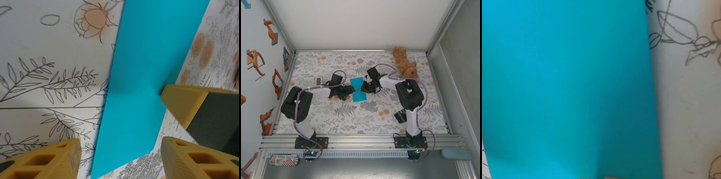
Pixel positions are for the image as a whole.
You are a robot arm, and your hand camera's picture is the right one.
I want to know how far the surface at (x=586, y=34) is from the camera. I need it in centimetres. The depth is 7.9cm.
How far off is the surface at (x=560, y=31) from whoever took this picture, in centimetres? About 8.5cm.
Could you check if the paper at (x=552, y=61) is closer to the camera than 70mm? no
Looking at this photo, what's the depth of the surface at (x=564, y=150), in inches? Somewhere near 3.9in.
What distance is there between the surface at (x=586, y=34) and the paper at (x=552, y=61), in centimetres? 1.8cm or so.
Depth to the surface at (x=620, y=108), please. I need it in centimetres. It's roughly 7.9cm from the lens.
